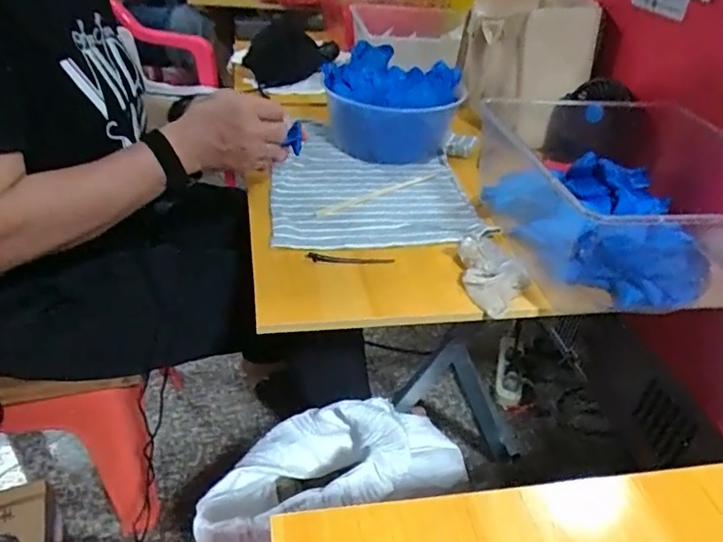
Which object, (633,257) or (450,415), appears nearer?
(633,257)

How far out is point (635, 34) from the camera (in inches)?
42.82

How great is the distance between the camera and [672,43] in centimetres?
102.7

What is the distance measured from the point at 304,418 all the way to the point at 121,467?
1.072 ft

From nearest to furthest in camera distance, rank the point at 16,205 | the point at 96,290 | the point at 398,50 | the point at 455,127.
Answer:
1. the point at 16,205
2. the point at 96,290
3. the point at 455,127
4. the point at 398,50

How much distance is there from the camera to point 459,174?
973 millimetres

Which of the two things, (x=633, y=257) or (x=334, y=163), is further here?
(x=334, y=163)

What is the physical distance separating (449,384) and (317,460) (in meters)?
0.51

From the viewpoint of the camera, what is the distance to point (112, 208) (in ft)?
2.10

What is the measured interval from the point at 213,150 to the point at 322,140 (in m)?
0.38

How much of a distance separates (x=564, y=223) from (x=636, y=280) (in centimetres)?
11.8

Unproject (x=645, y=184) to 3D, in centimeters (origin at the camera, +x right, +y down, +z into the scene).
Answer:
(42.4, -12.9, 84.5)

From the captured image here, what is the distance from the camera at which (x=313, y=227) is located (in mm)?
765

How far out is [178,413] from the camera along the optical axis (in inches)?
48.19

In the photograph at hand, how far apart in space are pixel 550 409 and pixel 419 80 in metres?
0.77

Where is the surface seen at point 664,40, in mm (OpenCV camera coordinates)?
(559, -427, 1040)

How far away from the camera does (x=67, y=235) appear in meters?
0.63

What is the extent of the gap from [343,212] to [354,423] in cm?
31.4

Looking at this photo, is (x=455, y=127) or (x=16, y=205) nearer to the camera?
(x=16, y=205)

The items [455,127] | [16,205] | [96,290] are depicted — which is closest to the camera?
[16,205]

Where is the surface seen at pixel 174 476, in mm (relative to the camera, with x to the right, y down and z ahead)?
(-367, 401, 1099)

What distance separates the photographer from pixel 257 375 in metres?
1.27

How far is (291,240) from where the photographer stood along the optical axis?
73.1 cm
